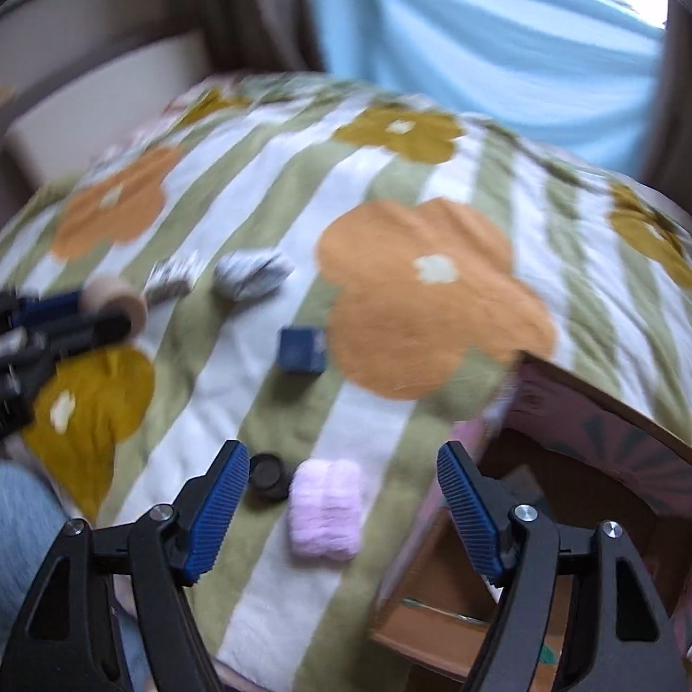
* **farther from lens, the beige tape roll at (105,291) or the cardboard box at (601,462):** cardboard box
* **estimated width of the blue block at (300,344) (cm):** 4.2
* **camera depth of the blue block at (300,344) (cm):** 28.1
